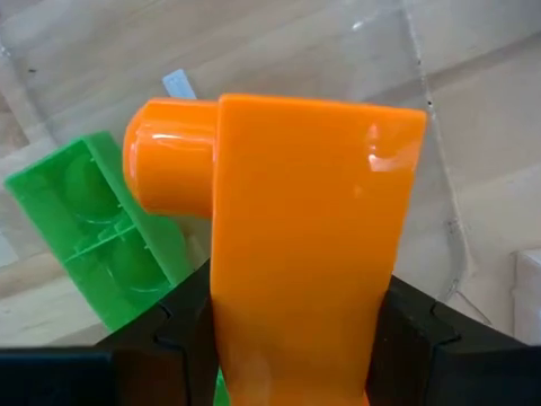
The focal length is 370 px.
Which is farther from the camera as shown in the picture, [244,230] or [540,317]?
[540,317]

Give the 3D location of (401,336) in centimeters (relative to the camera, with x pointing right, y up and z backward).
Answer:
(2.5, -2.5, -7.0)

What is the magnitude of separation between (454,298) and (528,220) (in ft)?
0.150

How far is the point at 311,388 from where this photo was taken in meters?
0.086

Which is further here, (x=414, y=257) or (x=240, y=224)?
(x=414, y=257)

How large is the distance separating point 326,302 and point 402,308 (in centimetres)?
1.6

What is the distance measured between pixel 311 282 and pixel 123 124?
4.27 inches

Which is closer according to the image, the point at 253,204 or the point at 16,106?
the point at 253,204

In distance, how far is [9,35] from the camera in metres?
0.136

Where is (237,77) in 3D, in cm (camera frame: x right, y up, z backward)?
(-1.3, 4.9, -14.2)

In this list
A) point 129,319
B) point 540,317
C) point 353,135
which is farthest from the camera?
point 540,317

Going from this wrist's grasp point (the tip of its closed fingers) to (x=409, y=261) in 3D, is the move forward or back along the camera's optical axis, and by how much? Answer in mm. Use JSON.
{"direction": "forward", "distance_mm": 56}

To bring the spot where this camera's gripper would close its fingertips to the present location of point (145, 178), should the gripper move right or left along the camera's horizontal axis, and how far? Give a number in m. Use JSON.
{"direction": "left", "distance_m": 0.034}

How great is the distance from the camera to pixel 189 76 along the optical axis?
14.2 centimetres

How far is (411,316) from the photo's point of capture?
0.069 meters

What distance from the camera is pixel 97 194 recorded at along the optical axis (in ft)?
0.412

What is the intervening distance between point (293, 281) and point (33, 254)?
0.470ft

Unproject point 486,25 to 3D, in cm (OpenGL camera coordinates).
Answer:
(7.9, 6.5, -13.8)

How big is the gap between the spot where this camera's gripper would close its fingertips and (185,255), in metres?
0.059

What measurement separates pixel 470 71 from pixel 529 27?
2.4cm

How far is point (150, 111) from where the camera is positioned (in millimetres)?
87

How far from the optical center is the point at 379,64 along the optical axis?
0.465 ft

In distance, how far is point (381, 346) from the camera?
0.257 ft

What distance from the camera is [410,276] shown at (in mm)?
168

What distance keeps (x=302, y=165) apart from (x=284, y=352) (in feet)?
0.142

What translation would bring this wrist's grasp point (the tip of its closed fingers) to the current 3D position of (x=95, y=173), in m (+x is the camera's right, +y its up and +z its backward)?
(-0.065, 0.030, -0.013)

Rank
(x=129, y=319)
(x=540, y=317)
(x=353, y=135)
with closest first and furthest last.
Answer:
(x=353, y=135) < (x=129, y=319) < (x=540, y=317)
